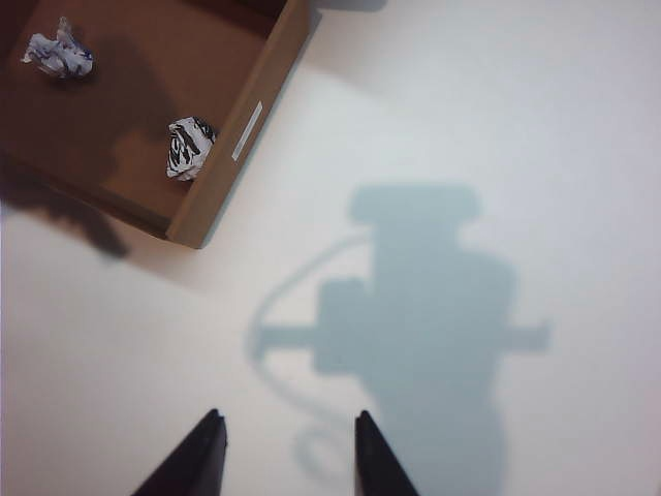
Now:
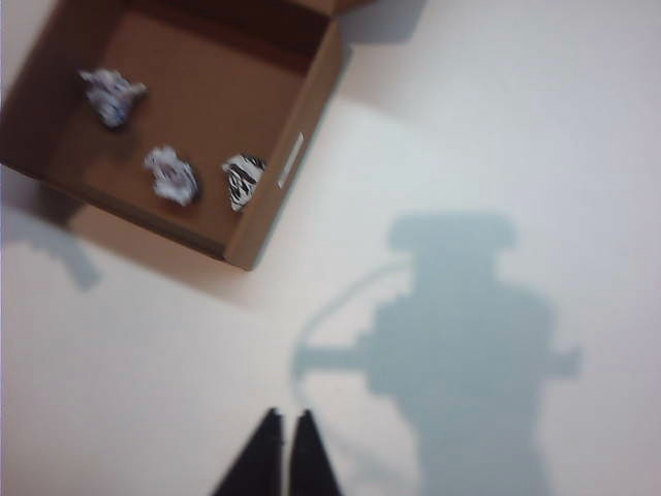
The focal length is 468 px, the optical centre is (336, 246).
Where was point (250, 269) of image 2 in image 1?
[200, 247]
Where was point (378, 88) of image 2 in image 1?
[346, 57]
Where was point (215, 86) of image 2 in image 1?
[167, 43]
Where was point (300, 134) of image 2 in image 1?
[258, 103]
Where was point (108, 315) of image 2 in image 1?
[42, 292]
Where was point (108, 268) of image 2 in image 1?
[43, 240]
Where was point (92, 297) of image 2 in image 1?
[24, 271]
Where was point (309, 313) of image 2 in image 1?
[263, 296]
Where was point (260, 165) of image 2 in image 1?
[210, 134]
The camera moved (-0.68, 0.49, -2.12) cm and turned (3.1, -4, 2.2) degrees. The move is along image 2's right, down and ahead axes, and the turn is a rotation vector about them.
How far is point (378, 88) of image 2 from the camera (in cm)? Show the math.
In image 1: (346, 57)
Lens distortion: small
Corrected for the turn = (346, 57) rotated by (-3.1, 4, -2.2) degrees = (372, 84)
Parallax in x = 372 - 378 = -6 px, too small to triangulate
Estimated depth ≈ 38.6 cm
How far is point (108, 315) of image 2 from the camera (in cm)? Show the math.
In image 1: (42, 292)
Lens distortion: small
Corrected for the turn = (42, 292) rotated by (-3.1, 4, -2.2) degrees = (86, 326)
Parallax in x = 86 - 108 = -22 px
Pixels from centre = 86 - 336 = -250 px
Depth = (focal length * move right - pixels from centre * move ahead) / parallax = (468 * (-0.68) - (-250) * (-2.12)) / (-22) = (-318.24 - 530) / (-22) = -848.24 / (-22) = 38.6 cm
